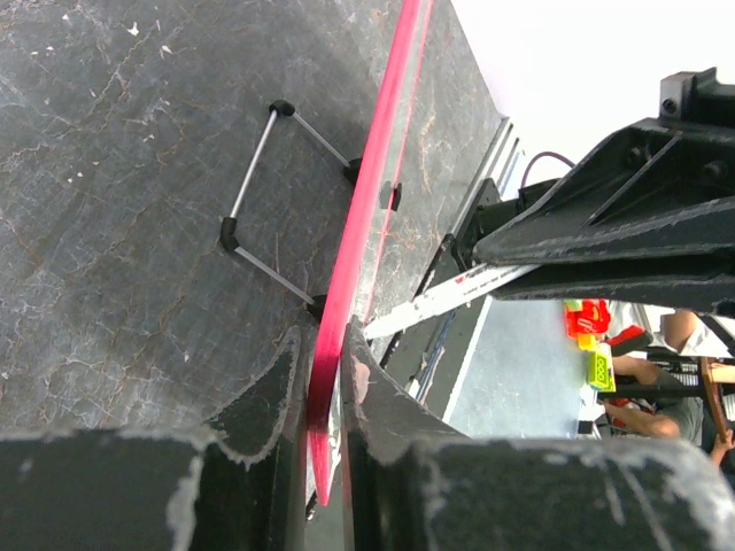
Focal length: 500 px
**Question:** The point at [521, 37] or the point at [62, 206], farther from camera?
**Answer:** the point at [521, 37]

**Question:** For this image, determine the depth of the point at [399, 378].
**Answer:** 51.6 cm

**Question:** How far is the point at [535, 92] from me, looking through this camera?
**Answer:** 88.1 cm

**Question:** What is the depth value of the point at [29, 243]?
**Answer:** 25.6 cm

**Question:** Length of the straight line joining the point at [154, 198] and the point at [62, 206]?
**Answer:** 6.0 cm

